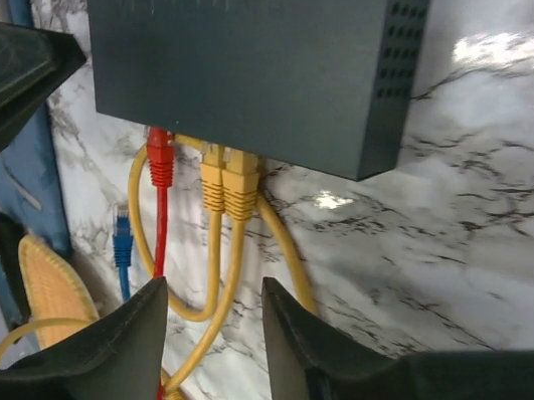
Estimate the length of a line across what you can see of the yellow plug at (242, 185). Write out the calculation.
Actual size ≈ 1.5 cm
Opposite edges: (222, 183), (257, 187)
Size in the image = √((257 − 222)² + (187 − 183)²) = 35 px
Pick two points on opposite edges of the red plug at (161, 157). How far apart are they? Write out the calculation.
Actual size ≈ 1.3 cm
Opposite edges: (148, 157), (173, 157)
Size in the image = 173 − 148 = 25 px
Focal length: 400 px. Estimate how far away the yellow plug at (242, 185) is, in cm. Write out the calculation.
Depth = focal length × actual size / size in the image = 400 × 1.5 / 35 = 17.1 cm
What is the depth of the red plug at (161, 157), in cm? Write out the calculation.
Depth = focal length × actual size / size in the image = 400 × 1.3 / 25 = 20.8 cm
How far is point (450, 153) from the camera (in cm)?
11.4
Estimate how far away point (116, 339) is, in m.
0.09
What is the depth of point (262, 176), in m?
0.17
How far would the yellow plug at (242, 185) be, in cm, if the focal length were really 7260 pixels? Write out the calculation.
Depth = focal length × actual size / size in the image = 7260 × 1.5 / 35 = 311.1 cm
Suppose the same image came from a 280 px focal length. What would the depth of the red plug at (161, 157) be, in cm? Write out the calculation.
Depth = focal length × actual size / size in the image = 280 × 1.3 / 25 = 14.6 cm
